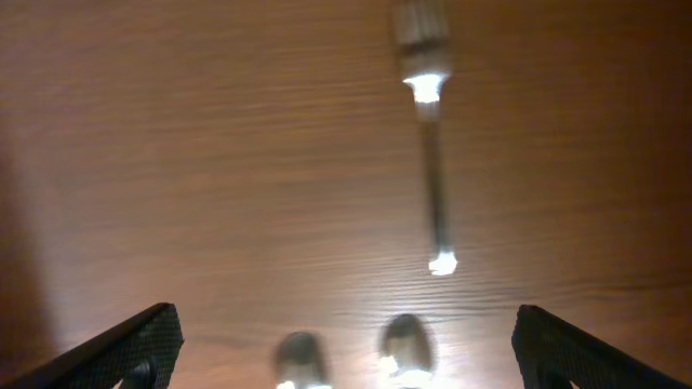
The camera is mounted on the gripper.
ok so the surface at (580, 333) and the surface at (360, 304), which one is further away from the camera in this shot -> The surface at (360, 304)
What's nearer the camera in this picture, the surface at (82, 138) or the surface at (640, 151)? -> The surface at (82, 138)
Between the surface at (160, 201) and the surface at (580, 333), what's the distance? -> Approx. 26.0 centimeters
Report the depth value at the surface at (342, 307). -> Approx. 28.7 centimeters
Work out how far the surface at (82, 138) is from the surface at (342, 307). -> Approx. 22.8 centimeters
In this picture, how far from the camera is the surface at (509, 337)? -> Approx. 30.8 centimeters
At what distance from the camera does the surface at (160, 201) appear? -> Approx. 25.6 centimeters
